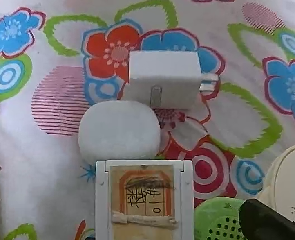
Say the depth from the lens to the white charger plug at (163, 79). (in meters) 0.155 m.
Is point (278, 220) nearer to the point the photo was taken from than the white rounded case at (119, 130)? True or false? True.
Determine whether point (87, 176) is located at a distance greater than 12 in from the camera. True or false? False.
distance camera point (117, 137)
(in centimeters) 15.2 cm.
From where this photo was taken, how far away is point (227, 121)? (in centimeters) 18.3 cm.
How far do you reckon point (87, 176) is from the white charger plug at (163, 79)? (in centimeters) 8.0 cm.
